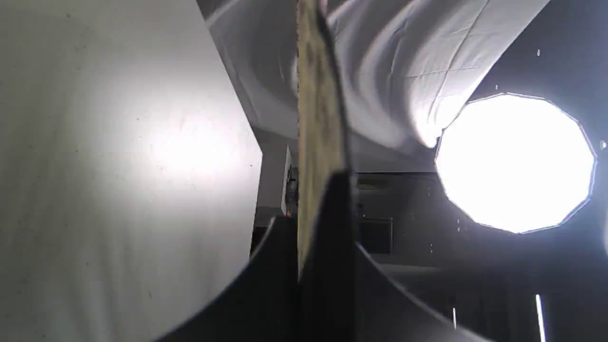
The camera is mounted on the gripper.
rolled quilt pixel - rolled quilt not visible
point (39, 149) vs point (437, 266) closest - point (39, 149)
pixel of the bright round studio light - (516, 161)
